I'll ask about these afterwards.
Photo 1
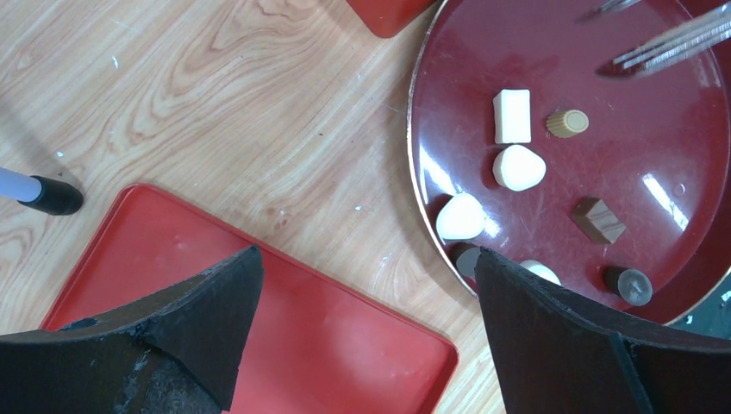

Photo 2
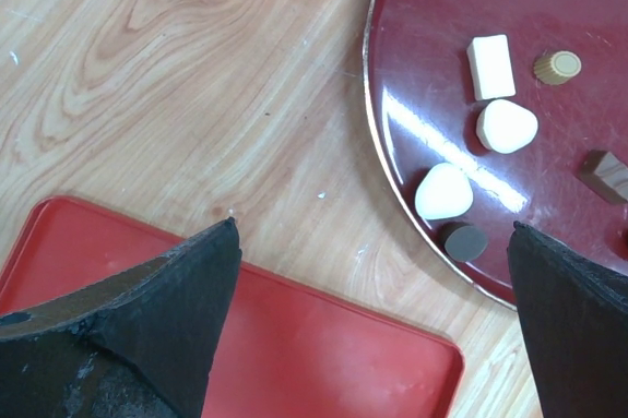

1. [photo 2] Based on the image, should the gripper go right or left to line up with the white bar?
Right.
